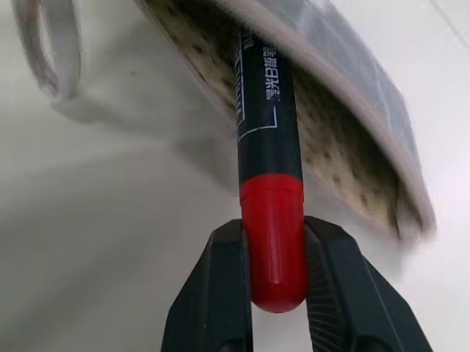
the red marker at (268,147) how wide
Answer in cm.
1.8 cm
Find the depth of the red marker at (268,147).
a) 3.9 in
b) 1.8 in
a
